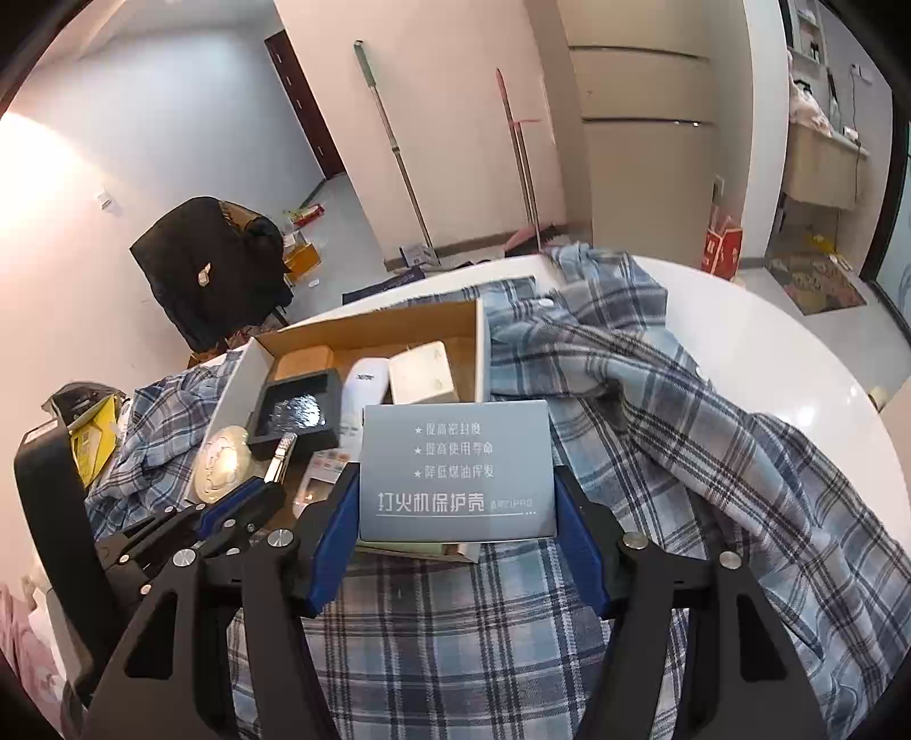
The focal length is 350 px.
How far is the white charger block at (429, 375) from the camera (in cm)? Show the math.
True size ≈ 4.5 cm
Opposite edges: (391, 386), (450, 370)
Apparent size = √((450 - 391)² + (386 - 370)²) = 61 px
Depth = focal length · true size / apparent size = 350 · 4.5 / 61 = 25.8 cm
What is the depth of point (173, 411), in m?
0.325
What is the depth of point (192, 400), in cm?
32.4
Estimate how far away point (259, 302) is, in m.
1.327
